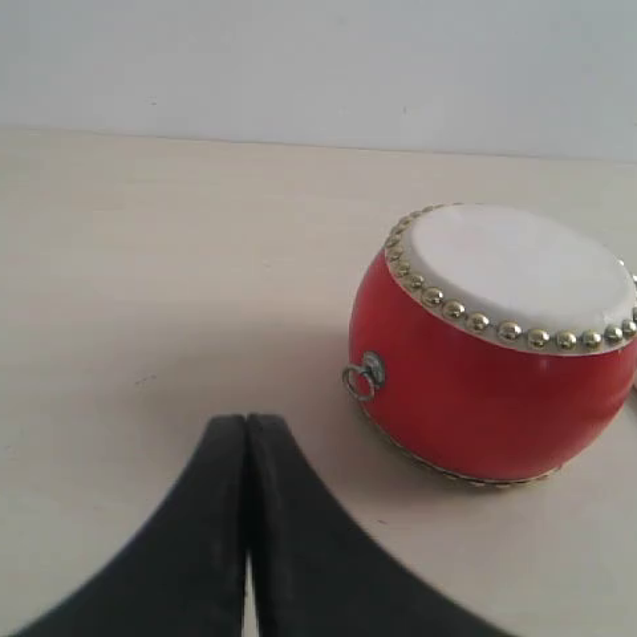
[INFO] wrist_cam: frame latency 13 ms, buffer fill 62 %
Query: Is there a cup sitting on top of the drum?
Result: No, nothing is on it
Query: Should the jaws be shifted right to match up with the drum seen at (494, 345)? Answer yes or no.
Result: yes
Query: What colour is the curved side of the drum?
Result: Bright red
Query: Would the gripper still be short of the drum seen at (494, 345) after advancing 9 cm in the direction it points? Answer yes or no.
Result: yes
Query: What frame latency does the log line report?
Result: The log reports a frame latency of 13 ms.
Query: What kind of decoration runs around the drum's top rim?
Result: A row of shiny, rounded gold studs
